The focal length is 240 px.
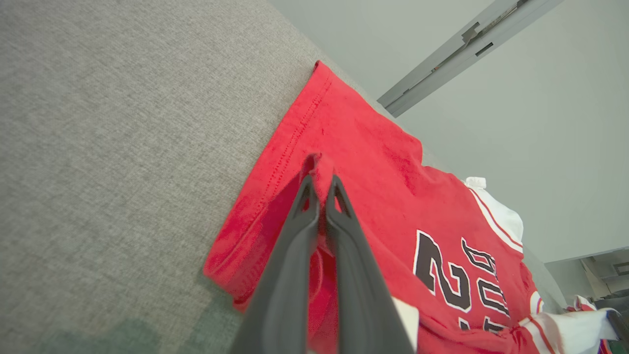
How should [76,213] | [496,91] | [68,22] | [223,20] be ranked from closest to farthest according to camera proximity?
1. [76,213]
2. [68,22]
3. [223,20]
4. [496,91]

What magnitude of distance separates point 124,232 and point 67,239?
0.059 feet

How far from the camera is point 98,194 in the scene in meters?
0.095

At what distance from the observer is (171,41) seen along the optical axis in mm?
151

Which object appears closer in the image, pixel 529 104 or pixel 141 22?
pixel 141 22

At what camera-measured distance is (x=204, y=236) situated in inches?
4.39

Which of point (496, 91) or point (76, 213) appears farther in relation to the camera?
point (496, 91)

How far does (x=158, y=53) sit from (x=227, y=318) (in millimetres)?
151

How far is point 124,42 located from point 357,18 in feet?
1.600

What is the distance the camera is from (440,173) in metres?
0.274

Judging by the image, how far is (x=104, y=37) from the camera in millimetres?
125

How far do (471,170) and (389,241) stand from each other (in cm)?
68.1

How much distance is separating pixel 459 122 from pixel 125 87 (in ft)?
2.257

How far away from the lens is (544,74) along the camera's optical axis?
1.608 feet

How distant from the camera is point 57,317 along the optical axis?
7.4 cm

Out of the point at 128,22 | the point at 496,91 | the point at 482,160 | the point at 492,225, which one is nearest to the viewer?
the point at 128,22

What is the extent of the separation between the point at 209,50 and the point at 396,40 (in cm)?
47.2

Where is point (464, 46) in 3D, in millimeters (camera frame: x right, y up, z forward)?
(317, 261, 497)

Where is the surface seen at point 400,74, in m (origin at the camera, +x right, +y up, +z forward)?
(0.203, 0.226, 0.564)

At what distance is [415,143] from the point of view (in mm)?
257

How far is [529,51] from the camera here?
468mm

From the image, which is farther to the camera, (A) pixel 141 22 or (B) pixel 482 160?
(B) pixel 482 160

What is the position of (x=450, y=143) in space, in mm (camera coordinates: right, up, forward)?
(380, 74, 664)
